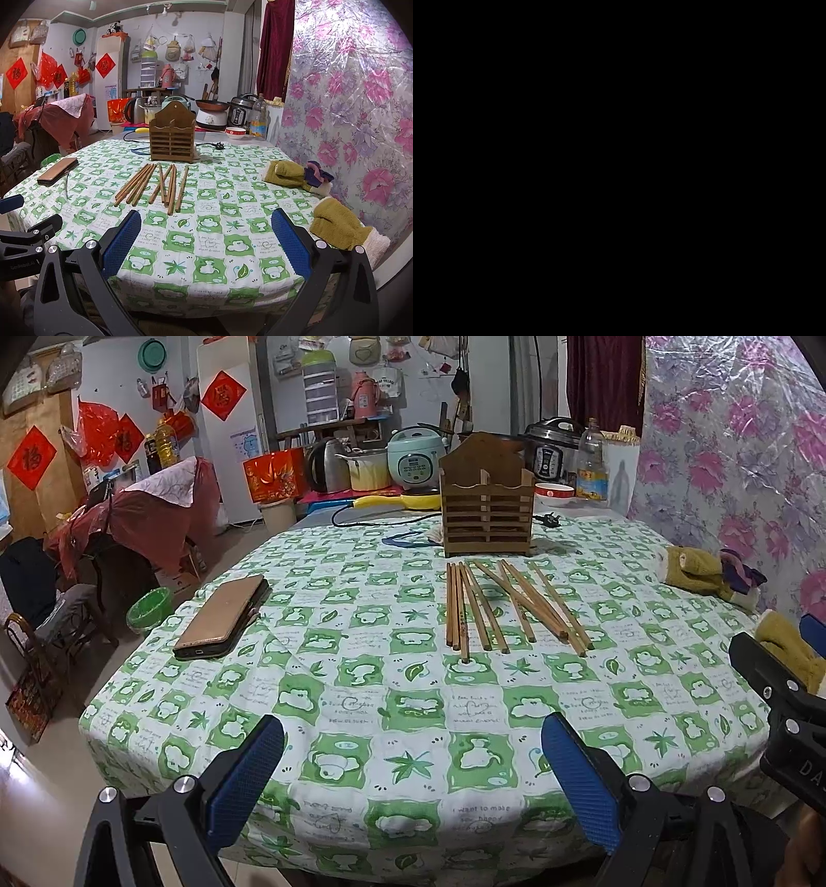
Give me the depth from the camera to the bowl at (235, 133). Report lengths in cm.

89.0 centimetres

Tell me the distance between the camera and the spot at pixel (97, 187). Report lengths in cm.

32.8 centimetres

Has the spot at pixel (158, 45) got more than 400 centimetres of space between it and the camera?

no

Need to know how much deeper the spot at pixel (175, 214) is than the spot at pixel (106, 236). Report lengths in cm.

21.5 centimetres

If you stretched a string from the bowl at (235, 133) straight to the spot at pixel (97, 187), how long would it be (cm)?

75.1 centimetres

